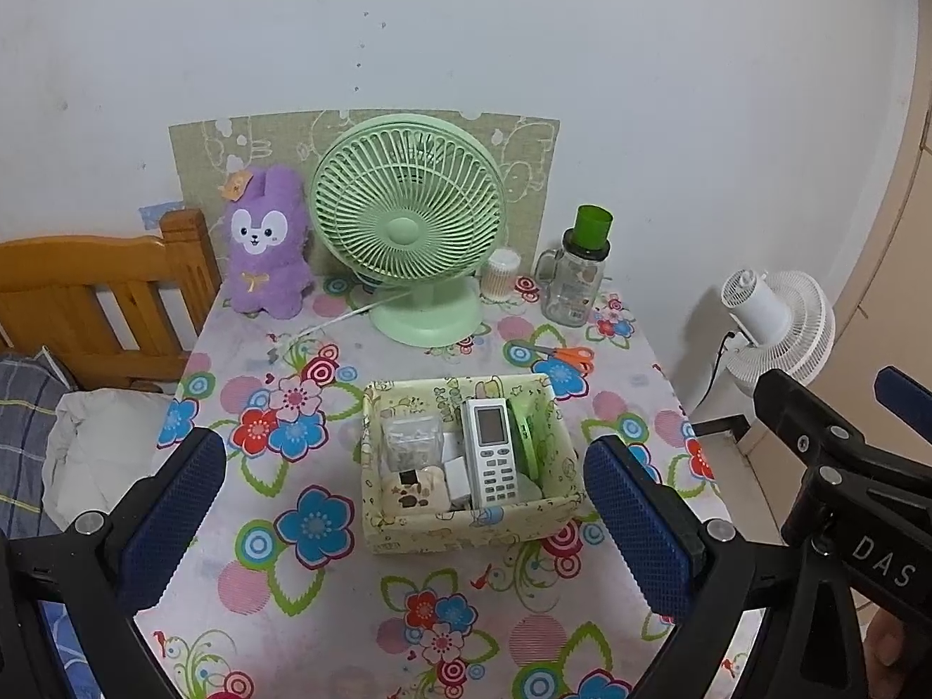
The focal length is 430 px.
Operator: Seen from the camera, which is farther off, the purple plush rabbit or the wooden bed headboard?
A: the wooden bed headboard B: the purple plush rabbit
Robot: A
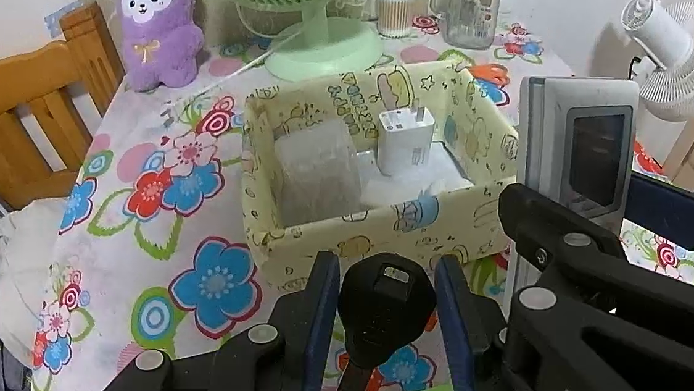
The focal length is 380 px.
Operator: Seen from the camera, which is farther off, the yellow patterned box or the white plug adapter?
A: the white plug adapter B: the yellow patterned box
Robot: A
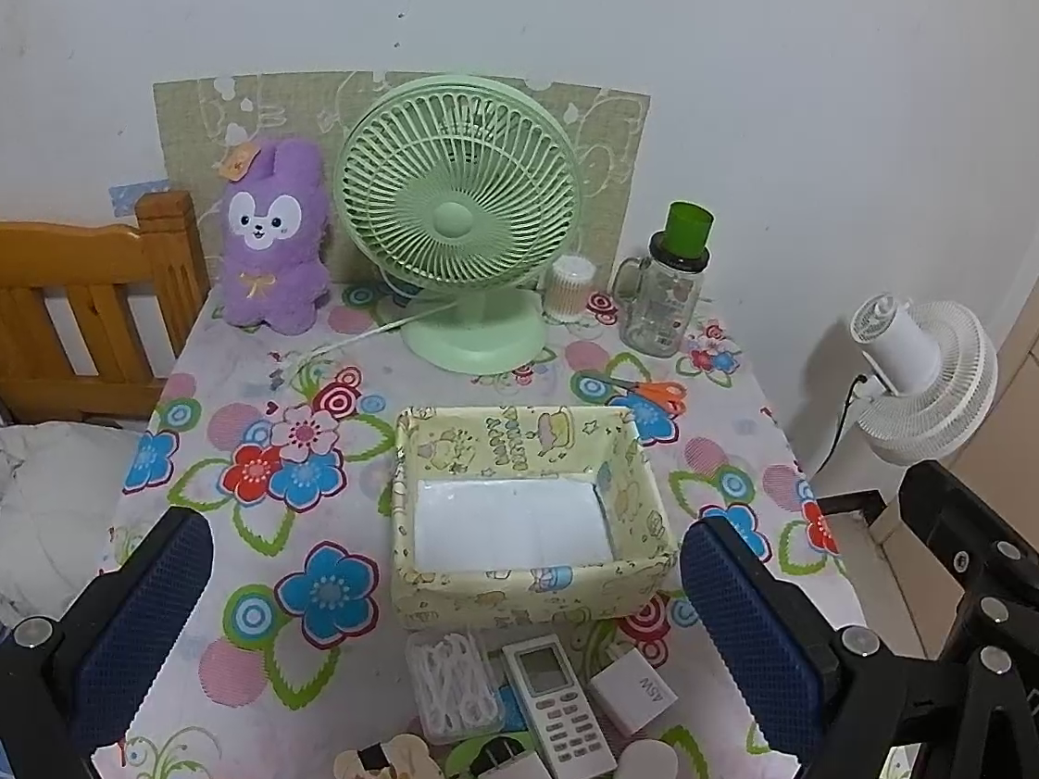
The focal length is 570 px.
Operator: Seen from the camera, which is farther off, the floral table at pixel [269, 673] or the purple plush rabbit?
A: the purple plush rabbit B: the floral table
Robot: A
